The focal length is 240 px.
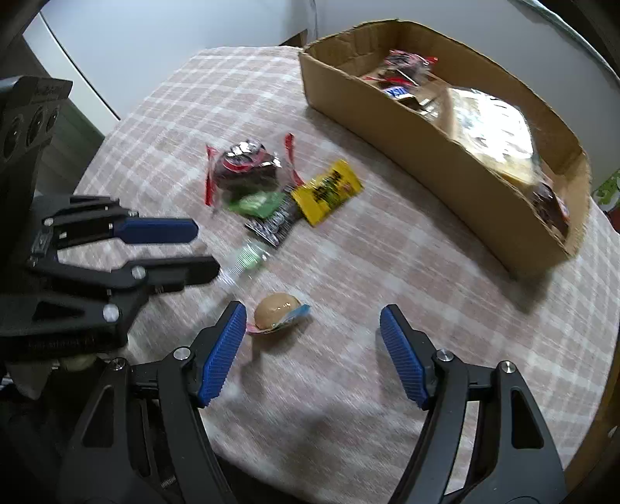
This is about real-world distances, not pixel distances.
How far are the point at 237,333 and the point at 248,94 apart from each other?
247mm

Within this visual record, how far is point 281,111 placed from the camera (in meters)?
0.207

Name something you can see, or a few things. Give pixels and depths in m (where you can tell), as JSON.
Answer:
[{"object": "yellow sachet", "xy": [328, 192], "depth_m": 0.161}, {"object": "round jelly cup", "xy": [277, 312], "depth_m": 0.125}, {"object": "small green candy", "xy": [248, 258], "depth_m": 0.160}, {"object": "red-edged dark packet", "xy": [244, 167], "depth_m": 0.155}, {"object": "cardboard box", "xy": [446, 132]}]

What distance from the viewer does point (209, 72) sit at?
0.859 ft

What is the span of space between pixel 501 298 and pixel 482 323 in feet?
0.085

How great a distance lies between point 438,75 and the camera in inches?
7.77

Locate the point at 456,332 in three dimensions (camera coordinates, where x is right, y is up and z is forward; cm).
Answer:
(9.5, -5.7, 12.8)

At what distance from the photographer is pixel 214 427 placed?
12.2cm

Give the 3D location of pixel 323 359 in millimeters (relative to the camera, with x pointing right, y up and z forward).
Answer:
(8, -69, 133)

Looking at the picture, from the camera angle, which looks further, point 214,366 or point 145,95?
point 145,95

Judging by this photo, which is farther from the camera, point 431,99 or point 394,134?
point 431,99

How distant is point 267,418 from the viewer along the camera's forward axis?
0.123 meters

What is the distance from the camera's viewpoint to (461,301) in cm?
13.5

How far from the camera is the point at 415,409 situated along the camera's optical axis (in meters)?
0.114

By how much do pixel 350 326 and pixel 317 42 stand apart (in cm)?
22.5

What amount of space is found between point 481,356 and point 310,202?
162 mm

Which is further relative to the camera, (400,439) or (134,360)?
(134,360)

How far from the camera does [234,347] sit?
96 mm
